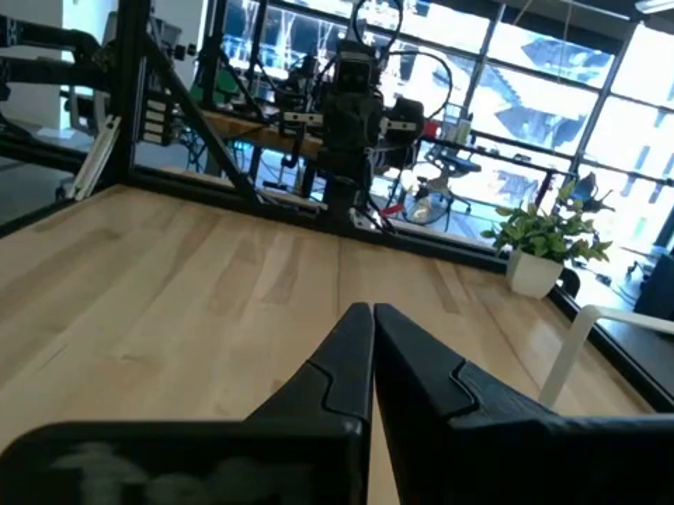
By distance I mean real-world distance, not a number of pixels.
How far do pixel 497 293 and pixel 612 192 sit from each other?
4.812m

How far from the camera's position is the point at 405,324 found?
0.302 ft

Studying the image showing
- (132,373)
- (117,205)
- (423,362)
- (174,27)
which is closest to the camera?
(423,362)

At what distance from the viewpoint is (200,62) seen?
217.0 cm

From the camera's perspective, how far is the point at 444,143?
461.2 cm

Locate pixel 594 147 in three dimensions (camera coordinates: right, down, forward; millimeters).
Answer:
(2698, -1096, 4746)

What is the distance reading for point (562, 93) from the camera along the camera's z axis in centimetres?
465.9

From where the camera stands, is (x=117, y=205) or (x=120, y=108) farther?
(x=120, y=108)

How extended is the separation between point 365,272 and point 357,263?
1.29 inches

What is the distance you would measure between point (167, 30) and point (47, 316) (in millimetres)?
2427

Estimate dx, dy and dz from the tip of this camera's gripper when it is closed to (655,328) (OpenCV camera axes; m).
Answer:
(0.175, 0.027, 0.156)

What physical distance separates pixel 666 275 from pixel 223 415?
379.1cm

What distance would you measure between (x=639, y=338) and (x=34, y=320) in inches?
136.62

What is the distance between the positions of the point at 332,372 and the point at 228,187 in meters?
0.764

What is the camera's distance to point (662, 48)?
4.448 metres

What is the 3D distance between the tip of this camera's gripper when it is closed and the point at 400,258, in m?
0.637

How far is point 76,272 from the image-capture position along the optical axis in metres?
0.461

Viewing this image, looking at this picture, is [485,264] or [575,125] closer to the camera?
[485,264]

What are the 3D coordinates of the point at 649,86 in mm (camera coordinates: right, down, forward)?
(3146, -1676, 4543)

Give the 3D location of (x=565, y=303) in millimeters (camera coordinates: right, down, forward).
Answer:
(349, 78, 696)

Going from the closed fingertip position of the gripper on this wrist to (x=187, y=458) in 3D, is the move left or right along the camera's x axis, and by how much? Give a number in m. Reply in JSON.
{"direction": "left", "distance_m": 0.022}

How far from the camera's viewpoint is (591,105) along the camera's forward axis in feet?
15.251

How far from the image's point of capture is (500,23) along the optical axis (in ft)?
15.002

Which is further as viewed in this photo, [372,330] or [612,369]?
[612,369]

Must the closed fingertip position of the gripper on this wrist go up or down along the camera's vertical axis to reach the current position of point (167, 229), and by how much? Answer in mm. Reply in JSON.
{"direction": "up", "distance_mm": 49}

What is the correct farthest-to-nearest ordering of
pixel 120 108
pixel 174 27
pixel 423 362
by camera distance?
pixel 174 27
pixel 120 108
pixel 423 362

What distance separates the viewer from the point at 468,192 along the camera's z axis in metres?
4.984
